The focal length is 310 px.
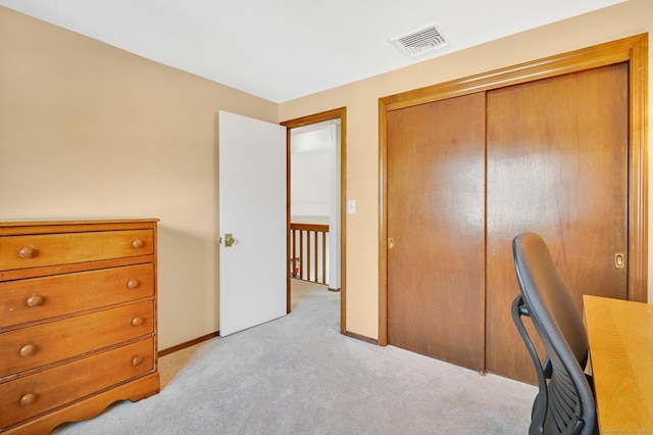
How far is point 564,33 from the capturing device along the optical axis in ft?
6.10

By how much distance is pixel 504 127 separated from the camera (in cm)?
211

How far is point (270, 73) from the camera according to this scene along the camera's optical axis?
8.57 feet

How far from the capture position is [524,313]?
3.22ft

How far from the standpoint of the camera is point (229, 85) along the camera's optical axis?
288 cm

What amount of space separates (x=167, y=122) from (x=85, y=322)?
60.6 inches

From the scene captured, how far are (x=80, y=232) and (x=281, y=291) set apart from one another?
6.41 ft

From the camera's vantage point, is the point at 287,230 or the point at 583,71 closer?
the point at 583,71

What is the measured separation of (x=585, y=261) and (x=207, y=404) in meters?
2.42

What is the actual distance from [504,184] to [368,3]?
143 cm

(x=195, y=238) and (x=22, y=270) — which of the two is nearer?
(x=22, y=270)

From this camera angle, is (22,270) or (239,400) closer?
(22,270)

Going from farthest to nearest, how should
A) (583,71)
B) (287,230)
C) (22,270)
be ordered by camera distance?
(287,230) > (583,71) > (22,270)

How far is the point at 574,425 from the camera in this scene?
2.35 ft

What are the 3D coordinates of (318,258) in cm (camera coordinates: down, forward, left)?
(69, 519, 13)

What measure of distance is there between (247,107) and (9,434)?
274cm

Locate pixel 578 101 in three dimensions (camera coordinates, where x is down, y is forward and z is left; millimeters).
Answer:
(-699, 1866, -1519)

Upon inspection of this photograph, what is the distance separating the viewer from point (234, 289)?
2.82m

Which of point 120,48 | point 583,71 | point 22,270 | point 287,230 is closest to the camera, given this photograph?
point 22,270

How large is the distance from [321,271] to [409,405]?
11.6 ft

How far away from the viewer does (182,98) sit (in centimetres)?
255

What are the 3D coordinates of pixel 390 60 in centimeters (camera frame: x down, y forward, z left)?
(-121, 239, -49)

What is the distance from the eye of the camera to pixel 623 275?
1.76 m
